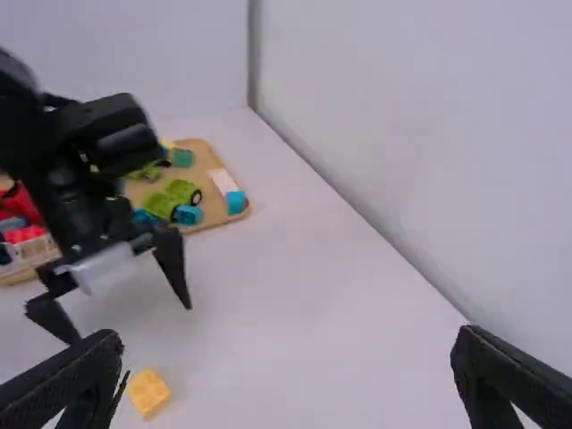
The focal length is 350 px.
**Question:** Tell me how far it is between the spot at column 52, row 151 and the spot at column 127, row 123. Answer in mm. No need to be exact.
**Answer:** Looks like 67mm.

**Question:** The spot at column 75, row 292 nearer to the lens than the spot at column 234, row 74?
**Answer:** yes

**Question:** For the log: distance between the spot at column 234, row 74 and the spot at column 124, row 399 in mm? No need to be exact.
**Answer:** About 721mm, straight-line.

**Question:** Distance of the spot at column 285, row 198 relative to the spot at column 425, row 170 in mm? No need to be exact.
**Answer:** It comes to 243mm.

